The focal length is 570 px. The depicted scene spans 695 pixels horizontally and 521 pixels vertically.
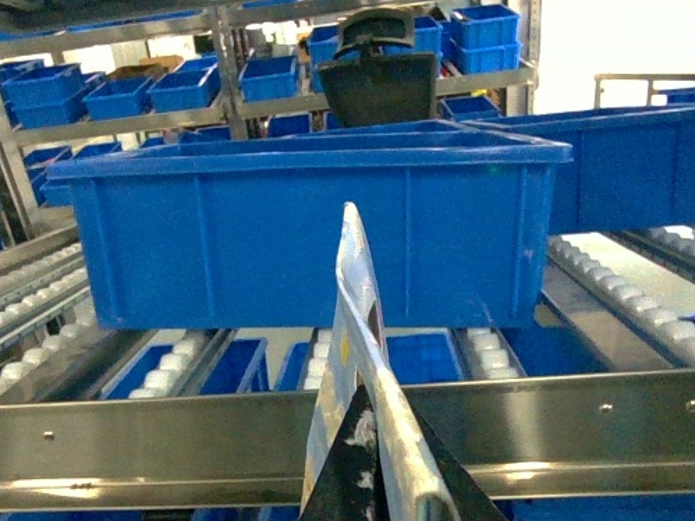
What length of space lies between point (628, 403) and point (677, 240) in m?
0.54

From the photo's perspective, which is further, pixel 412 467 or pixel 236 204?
pixel 236 204

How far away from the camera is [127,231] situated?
0.58 metres

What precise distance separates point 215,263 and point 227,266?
1.4 cm

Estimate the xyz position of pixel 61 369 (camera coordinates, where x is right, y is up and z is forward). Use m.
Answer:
(-0.270, -0.104, 0.517)

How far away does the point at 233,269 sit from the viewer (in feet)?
1.91

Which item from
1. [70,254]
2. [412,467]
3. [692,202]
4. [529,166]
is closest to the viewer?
[412,467]

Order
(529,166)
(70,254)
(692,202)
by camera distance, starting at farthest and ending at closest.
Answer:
1. (70,254)
2. (692,202)
3. (529,166)

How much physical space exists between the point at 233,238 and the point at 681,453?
1.391ft

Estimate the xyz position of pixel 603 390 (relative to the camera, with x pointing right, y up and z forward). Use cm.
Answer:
(18.4, -9.4, 40.6)

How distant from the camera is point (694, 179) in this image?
801 millimetres

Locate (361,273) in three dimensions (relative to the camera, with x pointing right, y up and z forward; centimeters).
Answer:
(0.3, -0.3, 12.1)

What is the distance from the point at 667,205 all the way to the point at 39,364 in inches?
32.27

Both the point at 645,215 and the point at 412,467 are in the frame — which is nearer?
the point at 412,467

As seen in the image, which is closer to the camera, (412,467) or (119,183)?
(412,467)

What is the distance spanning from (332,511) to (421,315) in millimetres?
492

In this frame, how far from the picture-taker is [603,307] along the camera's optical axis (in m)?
0.61

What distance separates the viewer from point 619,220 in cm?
81.8

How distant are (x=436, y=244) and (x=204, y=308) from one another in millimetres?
253

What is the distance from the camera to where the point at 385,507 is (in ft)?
0.26

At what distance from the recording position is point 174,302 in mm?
599

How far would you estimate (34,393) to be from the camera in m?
0.49

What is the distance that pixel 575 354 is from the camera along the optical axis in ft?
1.63
